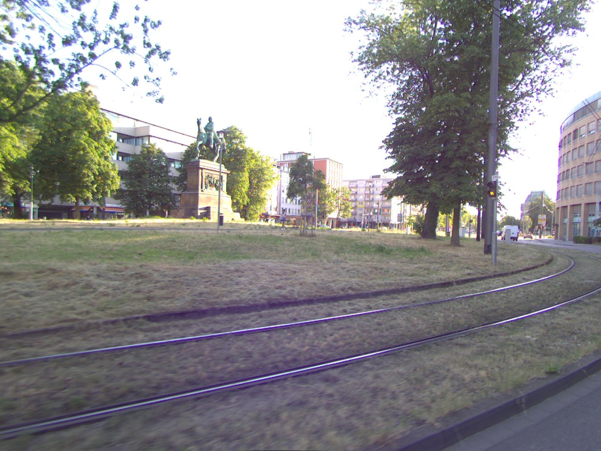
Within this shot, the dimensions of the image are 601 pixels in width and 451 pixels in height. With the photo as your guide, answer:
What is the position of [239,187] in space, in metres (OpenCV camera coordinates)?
(-9.53, -5.68, 57.46)

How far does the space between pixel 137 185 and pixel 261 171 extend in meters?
22.2

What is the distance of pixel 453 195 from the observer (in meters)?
18.0

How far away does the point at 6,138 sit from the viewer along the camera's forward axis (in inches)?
1293

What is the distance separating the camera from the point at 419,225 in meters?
30.2

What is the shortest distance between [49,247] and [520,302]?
444 inches

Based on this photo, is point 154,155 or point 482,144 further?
point 154,155

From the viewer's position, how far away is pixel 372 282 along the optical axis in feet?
27.1

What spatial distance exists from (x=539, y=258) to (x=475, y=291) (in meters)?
10.9

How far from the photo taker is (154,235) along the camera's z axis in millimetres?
14799

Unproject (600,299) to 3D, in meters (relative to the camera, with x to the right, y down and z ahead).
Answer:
(6.18, 1.47, 7.90)

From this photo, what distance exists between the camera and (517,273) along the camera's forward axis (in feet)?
39.7

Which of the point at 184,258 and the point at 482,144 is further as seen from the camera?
the point at 482,144

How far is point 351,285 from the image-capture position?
7.74 metres

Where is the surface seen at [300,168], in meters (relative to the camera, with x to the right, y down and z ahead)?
(-0.04, -2.95, 19.99)

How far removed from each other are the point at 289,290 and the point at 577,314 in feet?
15.9

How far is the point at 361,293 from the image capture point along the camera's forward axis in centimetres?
752

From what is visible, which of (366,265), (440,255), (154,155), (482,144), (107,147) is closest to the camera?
(366,265)

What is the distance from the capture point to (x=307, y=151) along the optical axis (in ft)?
67.9

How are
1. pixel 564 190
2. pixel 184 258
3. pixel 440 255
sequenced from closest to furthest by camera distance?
pixel 184 258 < pixel 440 255 < pixel 564 190

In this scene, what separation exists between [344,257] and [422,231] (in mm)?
19493

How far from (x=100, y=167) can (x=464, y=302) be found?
4492cm
